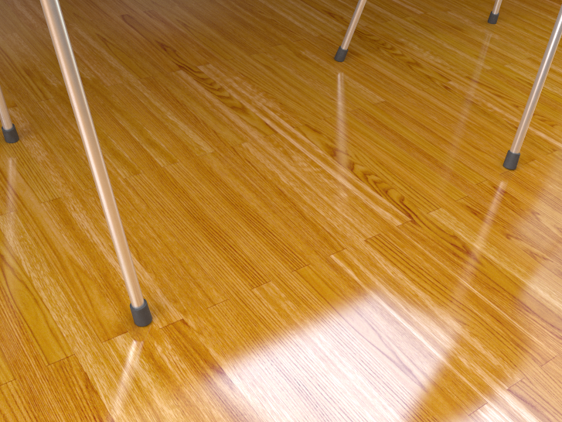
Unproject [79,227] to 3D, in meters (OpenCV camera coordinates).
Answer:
(-0.22, 0.02, 0.75)

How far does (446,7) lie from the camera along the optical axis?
4.68 feet

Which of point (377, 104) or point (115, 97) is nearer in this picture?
point (115, 97)

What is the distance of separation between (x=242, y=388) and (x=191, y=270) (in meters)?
0.16

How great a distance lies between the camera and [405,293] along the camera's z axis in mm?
732

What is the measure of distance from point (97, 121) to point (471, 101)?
0.58 meters

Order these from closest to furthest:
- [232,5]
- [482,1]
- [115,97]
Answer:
[115,97]
[232,5]
[482,1]

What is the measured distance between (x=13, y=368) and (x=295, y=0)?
991 mm

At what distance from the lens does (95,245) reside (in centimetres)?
73

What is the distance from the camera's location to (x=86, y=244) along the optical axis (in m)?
0.73

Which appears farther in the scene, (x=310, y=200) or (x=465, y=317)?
(x=310, y=200)

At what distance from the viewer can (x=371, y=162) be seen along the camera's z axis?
93 centimetres

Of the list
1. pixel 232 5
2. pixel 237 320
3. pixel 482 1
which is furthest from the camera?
pixel 482 1

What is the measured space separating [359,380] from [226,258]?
0.20 m

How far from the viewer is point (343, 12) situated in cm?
134

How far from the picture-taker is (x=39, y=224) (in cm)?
75

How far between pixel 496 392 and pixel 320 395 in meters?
0.16

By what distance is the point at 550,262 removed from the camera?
2.63 ft

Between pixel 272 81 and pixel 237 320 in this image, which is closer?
pixel 237 320

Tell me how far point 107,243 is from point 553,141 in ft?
2.19

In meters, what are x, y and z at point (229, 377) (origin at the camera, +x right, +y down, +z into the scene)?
(-0.05, 0.15, 0.62)

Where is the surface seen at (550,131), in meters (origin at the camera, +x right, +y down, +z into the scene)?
(0.41, -0.12, 1.05)

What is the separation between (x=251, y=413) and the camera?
593 mm
